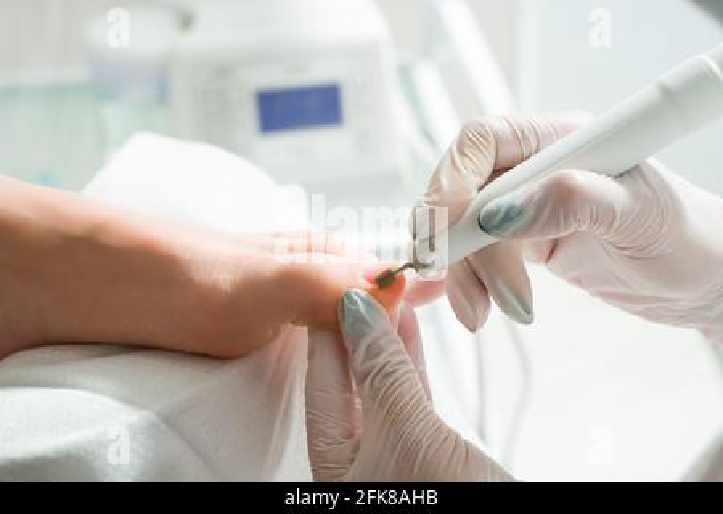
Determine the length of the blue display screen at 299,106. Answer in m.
0.062

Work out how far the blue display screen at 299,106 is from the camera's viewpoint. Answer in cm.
94.2

